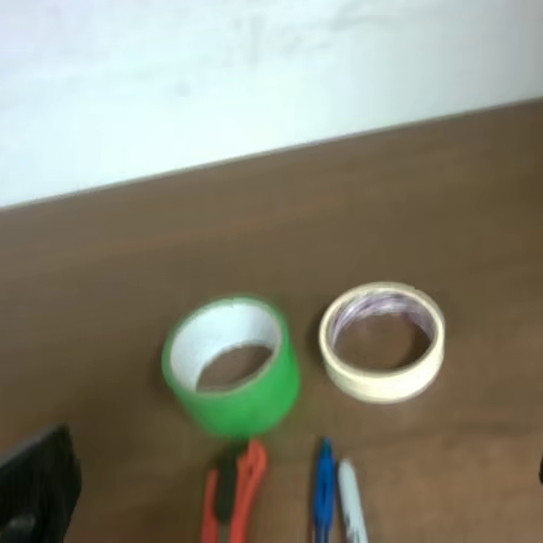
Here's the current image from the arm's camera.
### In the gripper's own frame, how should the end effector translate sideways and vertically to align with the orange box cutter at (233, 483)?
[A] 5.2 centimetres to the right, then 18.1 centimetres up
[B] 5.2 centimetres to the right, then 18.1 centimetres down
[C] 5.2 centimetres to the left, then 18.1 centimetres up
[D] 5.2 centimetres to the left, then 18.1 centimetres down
[D] 5.2 centimetres to the left, then 18.1 centimetres down

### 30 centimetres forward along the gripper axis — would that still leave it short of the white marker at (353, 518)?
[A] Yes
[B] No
[B] No

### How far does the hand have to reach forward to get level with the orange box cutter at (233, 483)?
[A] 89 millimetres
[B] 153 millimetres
[B] 153 millimetres

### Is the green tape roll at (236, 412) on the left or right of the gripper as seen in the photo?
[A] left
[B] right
[A] left

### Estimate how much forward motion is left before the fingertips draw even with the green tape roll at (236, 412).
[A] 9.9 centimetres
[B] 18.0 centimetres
[B] 18.0 centimetres

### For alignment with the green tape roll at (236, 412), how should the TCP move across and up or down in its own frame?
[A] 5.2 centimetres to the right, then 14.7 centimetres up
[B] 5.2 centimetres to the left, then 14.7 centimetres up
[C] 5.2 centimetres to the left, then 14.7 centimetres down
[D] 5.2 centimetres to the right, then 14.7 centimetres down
[C] 5.2 centimetres to the left, then 14.7 centimetres down

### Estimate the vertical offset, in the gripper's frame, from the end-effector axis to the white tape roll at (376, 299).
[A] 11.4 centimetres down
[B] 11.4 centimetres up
[A] 11.4 centimetres down

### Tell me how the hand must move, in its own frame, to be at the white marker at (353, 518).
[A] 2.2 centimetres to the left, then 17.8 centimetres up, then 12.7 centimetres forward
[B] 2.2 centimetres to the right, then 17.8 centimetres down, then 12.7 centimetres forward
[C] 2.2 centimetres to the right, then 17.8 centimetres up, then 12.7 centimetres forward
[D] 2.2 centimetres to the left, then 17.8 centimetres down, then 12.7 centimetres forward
[B] 2.2 centimetres to the right, then 17.8 centimetres down, then 12.7 centimetres forward

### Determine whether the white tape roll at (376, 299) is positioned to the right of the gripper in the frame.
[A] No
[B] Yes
[B] Yes

